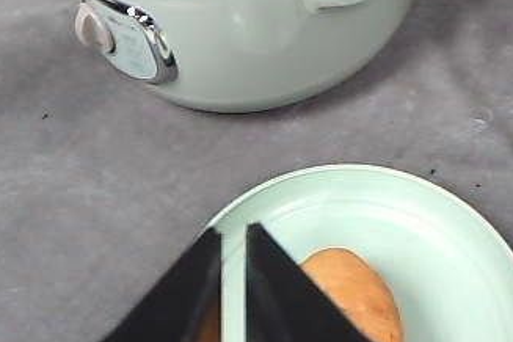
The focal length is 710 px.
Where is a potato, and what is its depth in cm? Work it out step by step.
Position in the image: (338, 270)
Edge pixels: (320, 251), (403, 338)
Apparent span = √((403 − 320)² + (338 − 251)²) = 120 px
Real span ≈ 5.9 cm
Depth = focal length × real span ÷ apparent span = 710 × 5.9 ÷ 120 = 34.9 cm
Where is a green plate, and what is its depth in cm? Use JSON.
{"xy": [460, 286], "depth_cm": 39.3}
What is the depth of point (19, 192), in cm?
51.7
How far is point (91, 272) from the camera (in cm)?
45.9
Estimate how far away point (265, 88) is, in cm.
46.9
